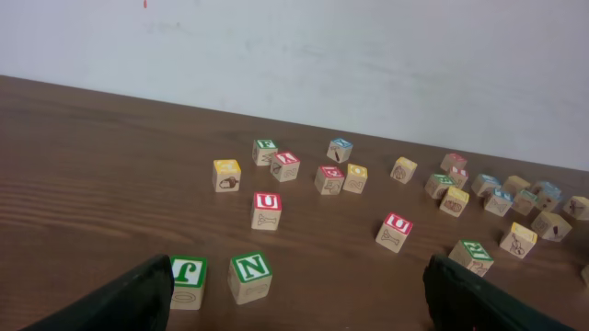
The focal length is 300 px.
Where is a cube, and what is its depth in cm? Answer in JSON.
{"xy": [396, 228], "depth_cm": 34.7}
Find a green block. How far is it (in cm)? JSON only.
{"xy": [189, 266], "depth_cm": 24.7}
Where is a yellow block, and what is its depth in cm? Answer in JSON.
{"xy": [356, 170], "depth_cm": 44.4}
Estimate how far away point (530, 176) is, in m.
0.647
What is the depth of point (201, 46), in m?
0.536
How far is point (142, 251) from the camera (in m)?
0.285
